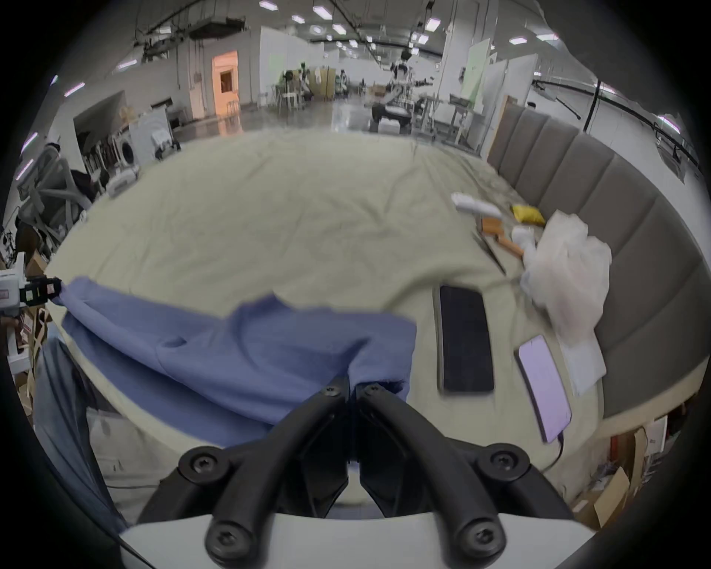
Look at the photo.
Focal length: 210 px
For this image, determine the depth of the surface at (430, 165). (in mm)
597 mm
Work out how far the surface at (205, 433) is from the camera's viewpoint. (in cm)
14 cm
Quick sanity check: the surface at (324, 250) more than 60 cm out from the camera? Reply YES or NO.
NO
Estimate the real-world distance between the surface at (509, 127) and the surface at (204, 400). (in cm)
117 cm
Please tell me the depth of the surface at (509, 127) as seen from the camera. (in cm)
55 cm
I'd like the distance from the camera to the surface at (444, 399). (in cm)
21 cm
